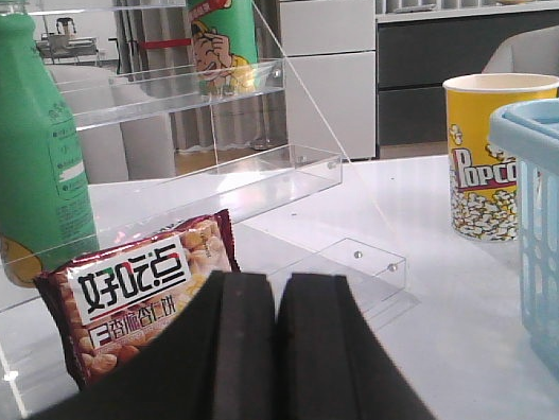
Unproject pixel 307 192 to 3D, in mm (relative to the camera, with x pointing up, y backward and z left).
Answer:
(17, -513, -27)

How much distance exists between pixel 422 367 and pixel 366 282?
13.9cm

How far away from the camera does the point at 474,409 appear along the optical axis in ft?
1.203

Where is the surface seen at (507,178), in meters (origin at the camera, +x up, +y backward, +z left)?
(0.034, -0.565, -0.246)

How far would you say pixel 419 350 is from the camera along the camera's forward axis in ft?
1.413

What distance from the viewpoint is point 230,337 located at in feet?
0.291

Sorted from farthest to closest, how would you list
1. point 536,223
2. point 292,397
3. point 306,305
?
point 536,223
point 306,305
point 292,397

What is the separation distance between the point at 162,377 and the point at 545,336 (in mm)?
392

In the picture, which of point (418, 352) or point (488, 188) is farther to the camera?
point (488, 188)

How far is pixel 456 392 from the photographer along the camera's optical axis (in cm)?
38.3

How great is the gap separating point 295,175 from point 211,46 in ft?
0.495

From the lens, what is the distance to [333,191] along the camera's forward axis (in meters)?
0.806

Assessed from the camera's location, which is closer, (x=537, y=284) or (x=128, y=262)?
(x=128, y=262)

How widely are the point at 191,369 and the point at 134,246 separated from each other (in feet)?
0.960

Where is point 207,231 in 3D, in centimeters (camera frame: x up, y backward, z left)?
(-1.6, -38.9, 5.4)

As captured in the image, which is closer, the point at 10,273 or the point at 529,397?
the point at 10,273

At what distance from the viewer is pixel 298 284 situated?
105 millimetres

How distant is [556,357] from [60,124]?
0.383m

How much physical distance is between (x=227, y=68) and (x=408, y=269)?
0.926 feet

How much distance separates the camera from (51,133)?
33.8 cm

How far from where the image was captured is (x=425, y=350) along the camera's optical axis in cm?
43.0

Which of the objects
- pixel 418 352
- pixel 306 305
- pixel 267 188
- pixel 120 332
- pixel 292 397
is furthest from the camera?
pixel 267 188

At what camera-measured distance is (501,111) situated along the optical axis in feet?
1.260
